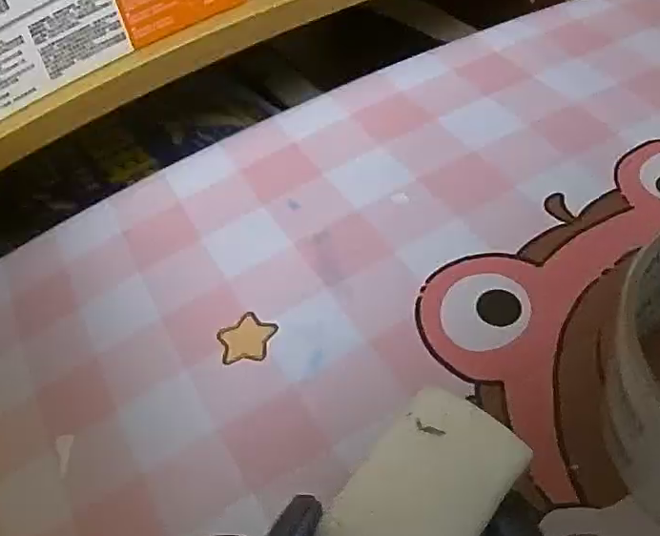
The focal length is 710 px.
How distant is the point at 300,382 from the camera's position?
0.211 m

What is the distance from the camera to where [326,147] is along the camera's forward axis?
11.17 inches

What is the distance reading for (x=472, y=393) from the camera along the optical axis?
7.72 inches

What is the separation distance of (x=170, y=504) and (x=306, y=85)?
0.314 m

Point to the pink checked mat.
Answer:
(237, 215)

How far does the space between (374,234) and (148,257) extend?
8.5cm

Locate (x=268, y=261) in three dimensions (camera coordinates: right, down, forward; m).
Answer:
(-0.021, -0.002, 0.247)

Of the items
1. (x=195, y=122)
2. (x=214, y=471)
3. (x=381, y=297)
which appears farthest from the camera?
(x=195, y=122)

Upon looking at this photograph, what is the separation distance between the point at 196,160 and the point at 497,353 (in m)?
0.157

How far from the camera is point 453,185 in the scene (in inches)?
10.07

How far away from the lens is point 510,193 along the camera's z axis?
0.247m

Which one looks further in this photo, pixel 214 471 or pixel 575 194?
pixel 575 194

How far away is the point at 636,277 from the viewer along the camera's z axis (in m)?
0.158

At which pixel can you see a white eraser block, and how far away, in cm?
(423, 510), 12.8 cm

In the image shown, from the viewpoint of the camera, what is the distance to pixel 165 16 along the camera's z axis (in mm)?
289

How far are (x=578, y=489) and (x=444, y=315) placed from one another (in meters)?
0.070

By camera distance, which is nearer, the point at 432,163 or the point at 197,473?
the point at 197,473

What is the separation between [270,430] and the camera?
20.1 cm

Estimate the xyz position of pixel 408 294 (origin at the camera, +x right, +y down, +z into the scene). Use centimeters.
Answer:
(2.5, 0.8, 22.5)
